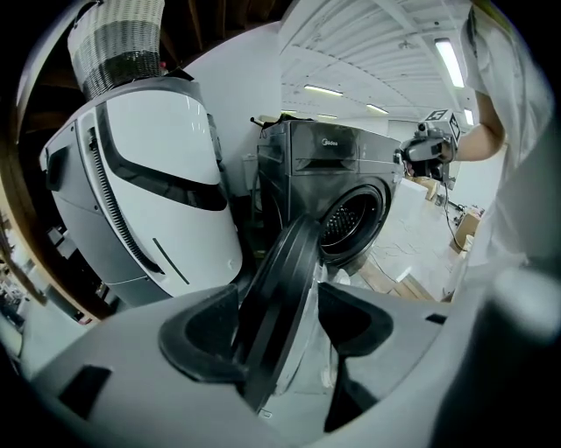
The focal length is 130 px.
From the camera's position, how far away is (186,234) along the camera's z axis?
38.0 cm

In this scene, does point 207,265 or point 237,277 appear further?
point 237,277

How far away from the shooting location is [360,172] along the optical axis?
0.378m

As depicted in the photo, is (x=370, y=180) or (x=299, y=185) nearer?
(x=299, y=185)

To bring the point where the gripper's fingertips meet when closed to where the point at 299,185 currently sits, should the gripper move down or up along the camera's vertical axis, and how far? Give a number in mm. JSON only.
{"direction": "up", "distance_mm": 155}

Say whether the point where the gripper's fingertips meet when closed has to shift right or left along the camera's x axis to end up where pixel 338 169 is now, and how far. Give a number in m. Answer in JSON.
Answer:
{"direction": "right", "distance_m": 0.164}

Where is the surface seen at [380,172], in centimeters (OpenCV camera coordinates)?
(37.8, -18.5, 40.6)

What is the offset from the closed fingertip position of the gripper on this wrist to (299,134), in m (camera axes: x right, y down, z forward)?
(0.039, -0.262, 0.168)

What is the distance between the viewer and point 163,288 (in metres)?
0.391

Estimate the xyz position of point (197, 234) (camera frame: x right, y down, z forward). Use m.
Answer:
(-0.276, 0.040, 0.406)

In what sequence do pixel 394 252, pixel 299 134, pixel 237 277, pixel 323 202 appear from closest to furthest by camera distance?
pixel 299 134 < pixel 323 202 < pixel 237 277 < pixel 394 252

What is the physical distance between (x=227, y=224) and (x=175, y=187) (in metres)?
0.245

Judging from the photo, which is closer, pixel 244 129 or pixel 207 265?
pixel 207 265

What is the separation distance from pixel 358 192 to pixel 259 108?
1664 mm

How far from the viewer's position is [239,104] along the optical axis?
1.205 metres

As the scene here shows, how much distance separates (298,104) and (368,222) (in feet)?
20.098

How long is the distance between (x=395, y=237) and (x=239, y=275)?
2.111m

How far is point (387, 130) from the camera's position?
14.170 feet

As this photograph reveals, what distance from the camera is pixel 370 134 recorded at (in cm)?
31.7

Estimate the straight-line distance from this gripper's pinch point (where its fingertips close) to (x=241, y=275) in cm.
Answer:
60.5

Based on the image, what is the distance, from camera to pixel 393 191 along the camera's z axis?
0.487 meters

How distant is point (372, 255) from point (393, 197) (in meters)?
1.102

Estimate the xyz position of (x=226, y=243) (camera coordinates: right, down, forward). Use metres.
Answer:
(-0.216, 0.088, 0.517)

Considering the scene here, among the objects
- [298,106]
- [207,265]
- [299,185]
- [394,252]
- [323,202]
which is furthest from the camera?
[298,106]

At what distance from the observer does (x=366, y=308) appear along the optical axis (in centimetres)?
6.3

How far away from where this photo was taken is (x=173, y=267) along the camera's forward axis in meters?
0.385

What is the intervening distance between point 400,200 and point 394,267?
1.629 m
